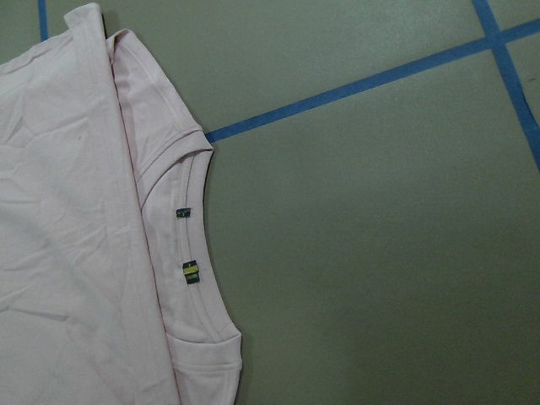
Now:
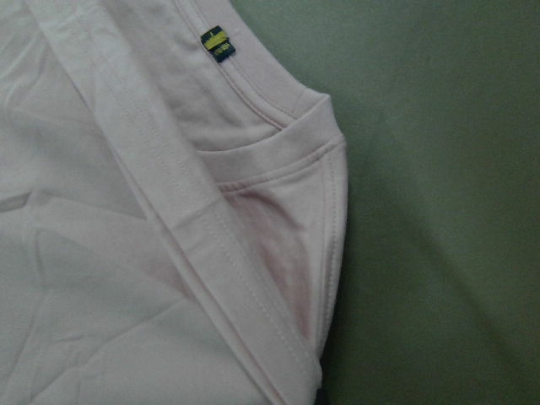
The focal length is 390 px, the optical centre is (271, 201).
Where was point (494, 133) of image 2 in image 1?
out of view
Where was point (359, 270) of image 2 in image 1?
out of view
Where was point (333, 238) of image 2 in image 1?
out of view
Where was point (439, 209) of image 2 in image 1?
out of view
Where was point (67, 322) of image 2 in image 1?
out of view
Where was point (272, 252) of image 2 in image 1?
out of view
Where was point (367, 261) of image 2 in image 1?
out of view
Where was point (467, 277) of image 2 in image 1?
out of view
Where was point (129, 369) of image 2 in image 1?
out of view
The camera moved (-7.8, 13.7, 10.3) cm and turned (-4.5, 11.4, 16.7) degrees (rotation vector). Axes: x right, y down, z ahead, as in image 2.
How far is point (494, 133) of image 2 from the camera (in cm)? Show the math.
In image 1: out of view, so can't triangulate
Depth by eye ≈ 18.6 cm
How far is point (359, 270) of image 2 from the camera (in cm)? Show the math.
In image 1: out of view, so can't triangulate
Depth by eye ≈ 19.2 cm
